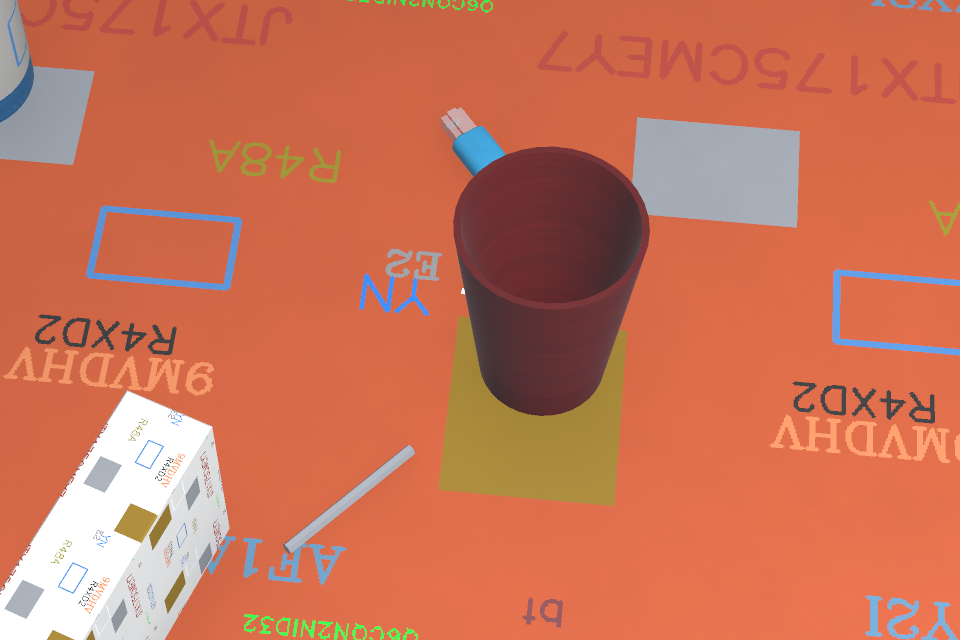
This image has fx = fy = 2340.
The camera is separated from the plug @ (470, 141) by 43 inches.
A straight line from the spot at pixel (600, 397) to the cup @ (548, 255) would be 3 inches long.
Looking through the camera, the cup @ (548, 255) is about 40 inches away.
